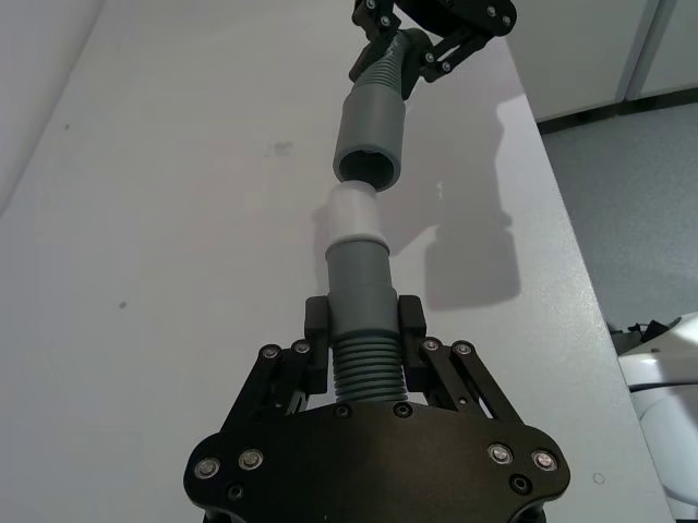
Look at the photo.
> From where the camera is, is the collar @ <371, 133> the more distant one compared to the surface at <280, 453>?
a: Yes b: No
a
> How far is the surface at <398, 44> from me, looking through this camera?
a: 21 cm b: 4 cm c: 6 cm d: 12 cm
a
> Quick one: depth of the surface at <520, 107>?
a: 33 cm b: 55 cm
a
> Can you measure the surface at <398, 44> to the collar @ <371, 133>?
a: 4 cm b: 6 cm
b
> The surface at <621, 496> is less than 9 cm from camera, true?
a: No b: Yes
a
> What's the range from the camera to the surface at <514, 205>?
a: 28 cm b: 19 cm
a
> What's the distance to the surface at <93, 278> from the camera position?
a: 35 cm b: 63 cm
a
> How far is the surface at <520, 107> from the surface at <586, 85>?
a: 56 cm b: 86 cm
b
